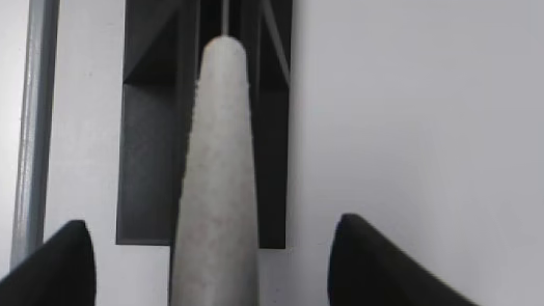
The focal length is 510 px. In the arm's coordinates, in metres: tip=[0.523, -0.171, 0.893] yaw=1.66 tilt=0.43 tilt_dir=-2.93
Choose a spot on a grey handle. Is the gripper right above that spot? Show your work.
Grey handle: at (218, 232)
Spot straight below the gripper: (214, 259)
Error right in the picture ≈ 0.001 m
Error up in the picture ≈ 0.010 m
Picture right, in the arm's axes = (cos(yaw), sin(yaw)) = (cos(1.66), sin(1.66)) = (-0.089, 0.996)
Picture up, in the arm's axes = (-sin(yaw), cos(yaw)) = (-0.996, -0.089)
Move = error right × picture right + error up × picture up = 0.001 × (-0.089, 0.996) + 0.010 × (-0.996, -0.089) = (-0.010, 0.000) m
Target = tip + move = (0.523, -0.171) + (-0.010, 0.000) = (0.513, -0.171) m
Length of the move = √((-0.010)² + 0.000²) = 0.010 m
Lined up (within 0.02 m)? 0.010 < 0.02, so yes
